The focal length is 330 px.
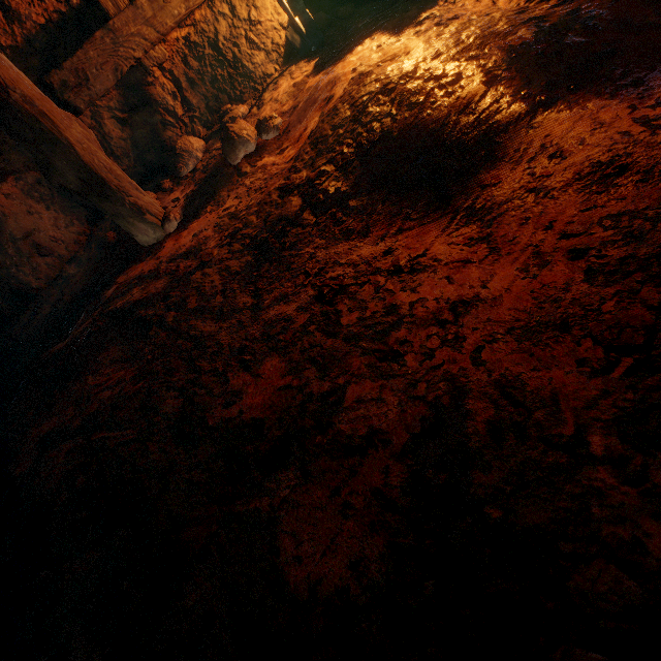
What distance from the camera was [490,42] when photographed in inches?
70.9

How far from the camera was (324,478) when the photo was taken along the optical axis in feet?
3.43

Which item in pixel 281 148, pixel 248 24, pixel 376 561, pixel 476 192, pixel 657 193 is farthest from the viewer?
pixel 248 24

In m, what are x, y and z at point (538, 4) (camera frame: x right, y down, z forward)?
(1.24, -1.95, 1.98)

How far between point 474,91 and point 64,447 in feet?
8.84

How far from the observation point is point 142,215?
8.48 feet

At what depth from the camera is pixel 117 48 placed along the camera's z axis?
2.41 meters

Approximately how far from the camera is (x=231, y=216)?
2.46 meters

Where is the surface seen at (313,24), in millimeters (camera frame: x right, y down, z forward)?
(-161, -2894, 3123)

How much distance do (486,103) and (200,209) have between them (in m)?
2.14

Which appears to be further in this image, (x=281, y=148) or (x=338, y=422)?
(x=281, y=148)

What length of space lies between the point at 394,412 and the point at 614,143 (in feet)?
4.41

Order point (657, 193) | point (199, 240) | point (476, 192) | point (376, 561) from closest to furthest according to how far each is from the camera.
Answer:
point (376, 561) < point (657, 193) < point (476, 192) < point (199, 240)

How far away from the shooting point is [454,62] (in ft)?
6.02

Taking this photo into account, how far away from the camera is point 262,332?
5.35 feet

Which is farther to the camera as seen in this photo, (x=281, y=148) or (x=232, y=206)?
(x=281, y=148)

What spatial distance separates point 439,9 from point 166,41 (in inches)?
94.0

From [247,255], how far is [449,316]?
1.37m

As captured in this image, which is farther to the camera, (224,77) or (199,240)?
(224,77)

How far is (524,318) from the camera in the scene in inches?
46.0

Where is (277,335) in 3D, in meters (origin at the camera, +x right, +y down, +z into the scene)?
(-0.25, 0.02, 1.57)

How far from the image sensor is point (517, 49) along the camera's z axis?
1.70 m

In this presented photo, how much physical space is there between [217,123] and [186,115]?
0.97 feet
